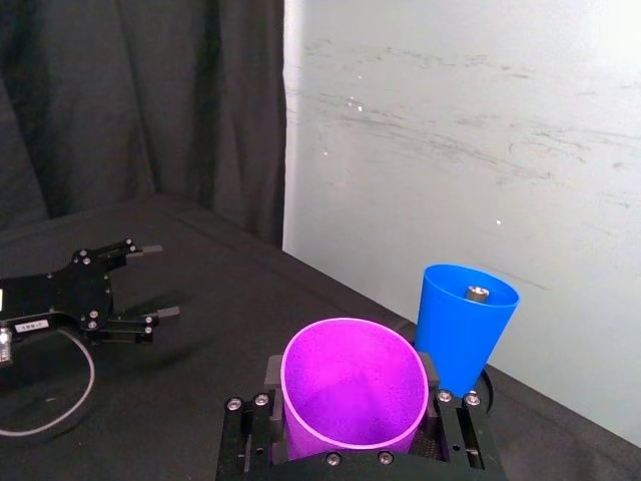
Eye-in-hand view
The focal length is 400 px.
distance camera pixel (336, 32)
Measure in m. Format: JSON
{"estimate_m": 0.771}
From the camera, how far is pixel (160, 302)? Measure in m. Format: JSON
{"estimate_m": 0.514}
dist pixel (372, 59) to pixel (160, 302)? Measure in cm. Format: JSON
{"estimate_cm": 56.7}
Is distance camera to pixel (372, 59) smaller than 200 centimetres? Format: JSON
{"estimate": true}
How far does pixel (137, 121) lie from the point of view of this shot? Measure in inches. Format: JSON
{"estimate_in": 29.0}
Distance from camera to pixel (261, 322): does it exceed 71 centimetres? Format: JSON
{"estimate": false}
